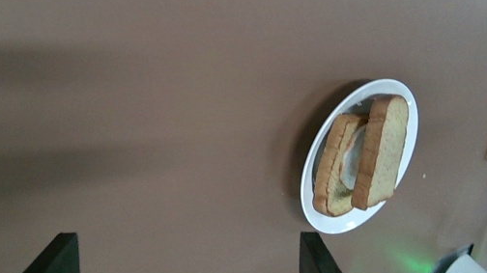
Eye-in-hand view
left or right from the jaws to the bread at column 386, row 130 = right
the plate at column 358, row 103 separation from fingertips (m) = 0.361
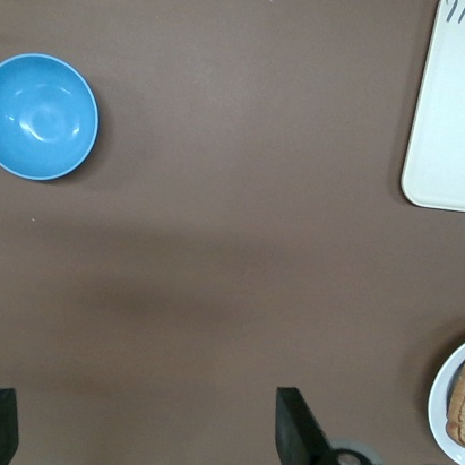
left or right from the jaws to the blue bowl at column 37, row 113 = left
